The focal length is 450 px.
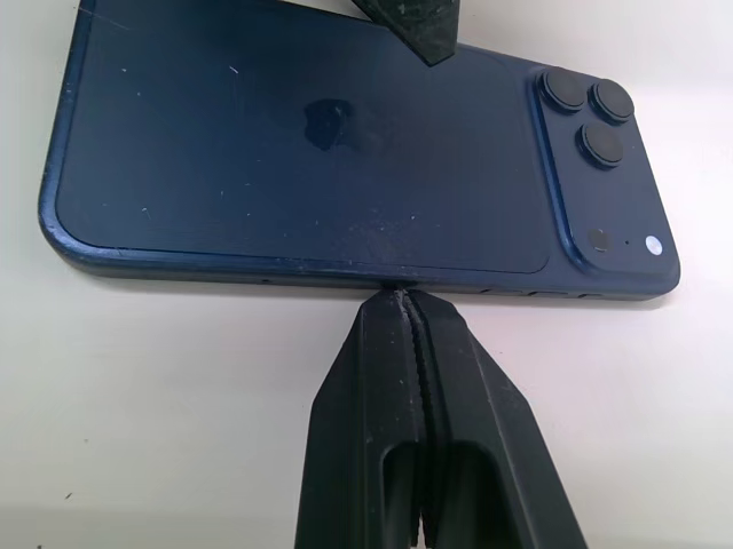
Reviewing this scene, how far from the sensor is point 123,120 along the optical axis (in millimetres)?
87

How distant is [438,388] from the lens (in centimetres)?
6.3

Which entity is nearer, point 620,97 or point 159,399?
point 159,399

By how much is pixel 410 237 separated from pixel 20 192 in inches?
3.12

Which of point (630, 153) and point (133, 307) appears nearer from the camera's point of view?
point (133, 307)

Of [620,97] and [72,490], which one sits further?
[620,97]

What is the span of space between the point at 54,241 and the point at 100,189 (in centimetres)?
1.2

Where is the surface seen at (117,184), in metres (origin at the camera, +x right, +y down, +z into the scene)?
(-0.045, -0.017, 0.083)

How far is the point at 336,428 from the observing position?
60mm

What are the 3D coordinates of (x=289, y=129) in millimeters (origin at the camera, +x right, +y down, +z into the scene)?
(-15, -32, 98)

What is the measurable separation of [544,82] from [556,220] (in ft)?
0.137

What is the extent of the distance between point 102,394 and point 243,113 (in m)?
0.062

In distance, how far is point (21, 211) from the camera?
0.087 meters

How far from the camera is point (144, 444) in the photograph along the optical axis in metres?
0.081

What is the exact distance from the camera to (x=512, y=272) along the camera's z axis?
0.345ft

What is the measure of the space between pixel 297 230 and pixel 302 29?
5.3 cm

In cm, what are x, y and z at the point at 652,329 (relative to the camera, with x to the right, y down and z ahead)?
(8.3, 1.6, 12.7)

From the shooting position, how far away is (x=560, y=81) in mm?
129

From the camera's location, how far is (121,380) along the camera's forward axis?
8.4 centimetres

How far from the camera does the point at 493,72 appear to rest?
0.127 metres
